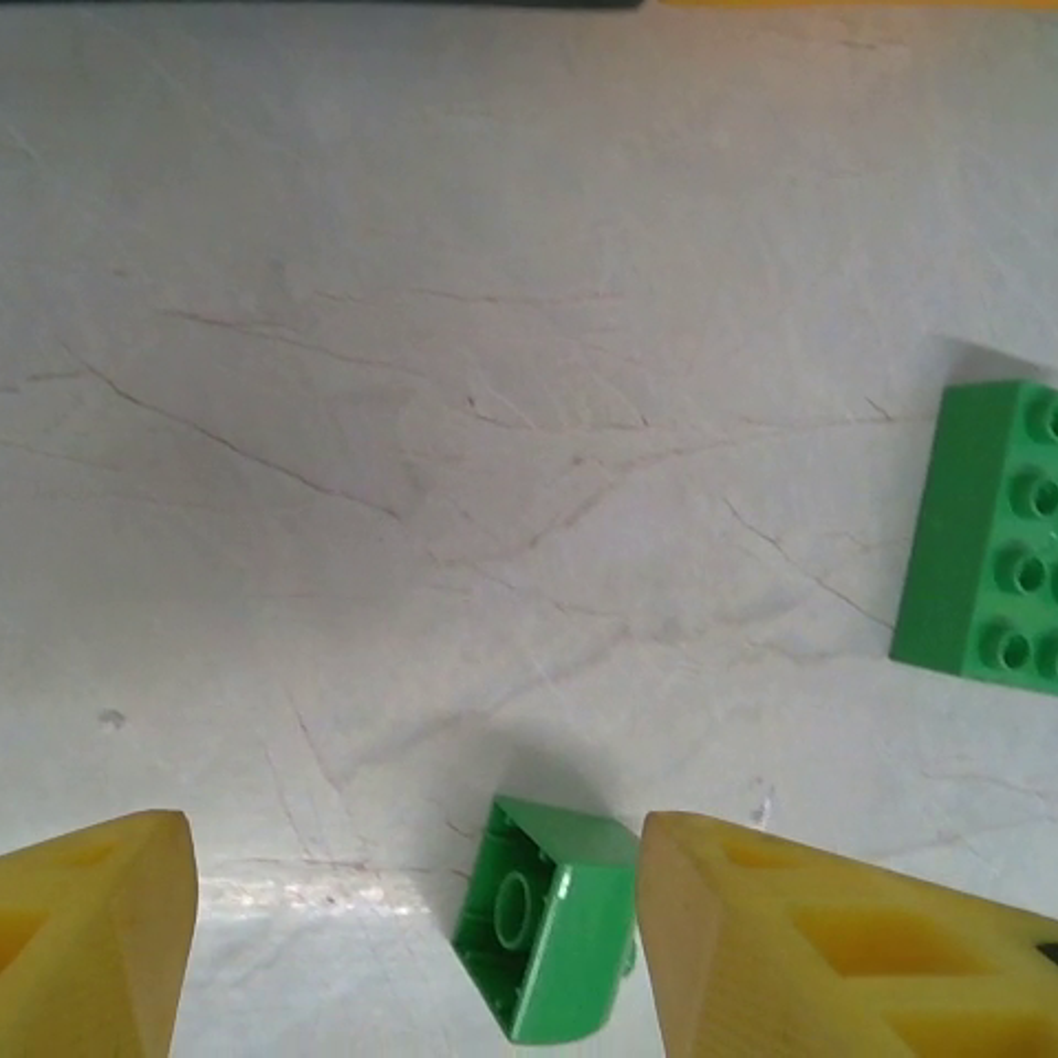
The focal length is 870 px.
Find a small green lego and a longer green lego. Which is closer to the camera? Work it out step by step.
Small green lego: at (543, 942), depth ~ 14.1 cm
Longer green lego: at (1003, 585), depth ~ 17.6 cm
Depths: 14.1 < 17.6
Answer: small green lego
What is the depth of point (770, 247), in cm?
18.1
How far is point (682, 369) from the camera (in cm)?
17.7
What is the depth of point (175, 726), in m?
0.15
